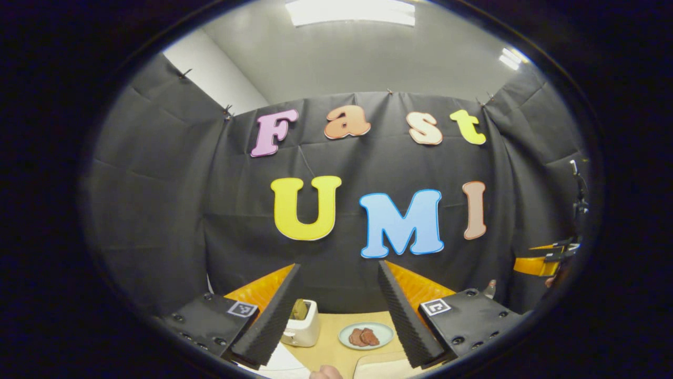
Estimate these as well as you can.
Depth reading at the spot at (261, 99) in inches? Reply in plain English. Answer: 79.9 in from the camera.
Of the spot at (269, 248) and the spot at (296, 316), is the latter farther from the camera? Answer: No
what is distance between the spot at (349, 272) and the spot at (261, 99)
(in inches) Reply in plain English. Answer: It's about 107.7 in.
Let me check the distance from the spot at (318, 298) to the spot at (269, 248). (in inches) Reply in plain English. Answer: It comes to 14.8 in.
